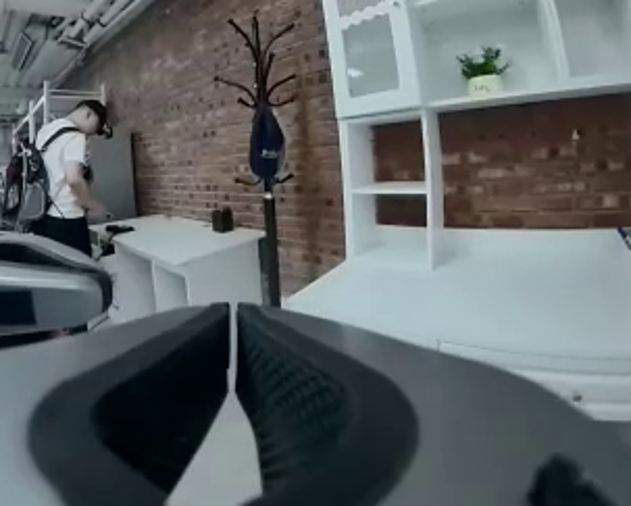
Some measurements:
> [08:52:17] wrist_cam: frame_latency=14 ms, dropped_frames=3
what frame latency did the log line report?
14 ms
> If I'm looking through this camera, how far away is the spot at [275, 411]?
4 inches
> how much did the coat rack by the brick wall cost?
i can't tell what it cost from a photo.
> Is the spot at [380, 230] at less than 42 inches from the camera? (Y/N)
N
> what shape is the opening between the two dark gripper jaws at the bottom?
roughly a narrow triangle
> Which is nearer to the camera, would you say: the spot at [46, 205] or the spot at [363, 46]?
the spot at [363, 46]
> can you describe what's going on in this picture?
a gripper's view of a room with a brick wall, white furniture, a dark coat rack, a small potted plant and a person in a white top wearing a backpack on the left.
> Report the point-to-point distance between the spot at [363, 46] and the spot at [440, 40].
13 inches
